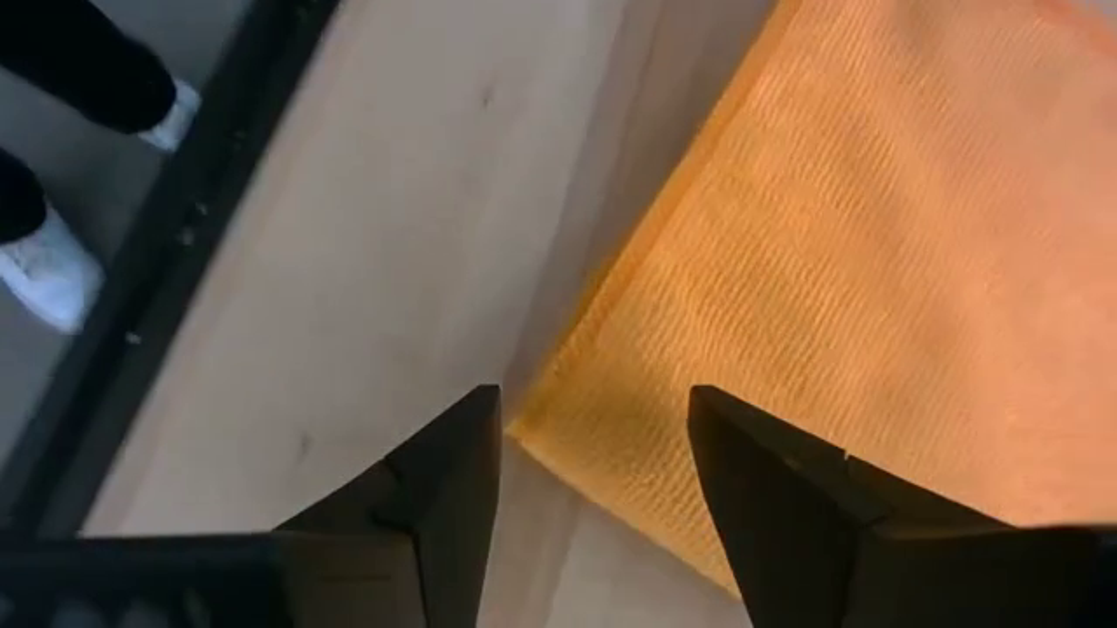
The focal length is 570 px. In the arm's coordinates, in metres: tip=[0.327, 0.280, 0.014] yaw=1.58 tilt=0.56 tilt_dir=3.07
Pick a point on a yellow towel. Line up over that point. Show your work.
Yellow towel: at (863, 276)
Going straight down, the gripper lands at: (597, 413)
Gap right in the picture ≈ 0.067 m
Gap up in the picture ≈ 0.034 m
Picture right, in the arm's axes = (cos(yaw), sin(yaw)) = (cos(1.58), sin(1.58)) = (-0.009, 1.000)
Picture up, in the arm's axes = (-sin(yaw), cos(yaw)) = (-1.000, -0.009)
Move = gap right * picture right + gap up * picture up = 0.067 * (-0.009, 1.000) + 0.034 * (-1.000, -0.009) = (-0.035, 0.067) m
Goal = tip + move = (0.327, 0.280) + (-0.035, 0.067) = (0.292, 0.347) m
Distance to move = sqrt((-0.035)^2 + 0.067^2) = 0.076 m
Already lined up (within 0.02 m)? 0.076 >= 0.02, so no
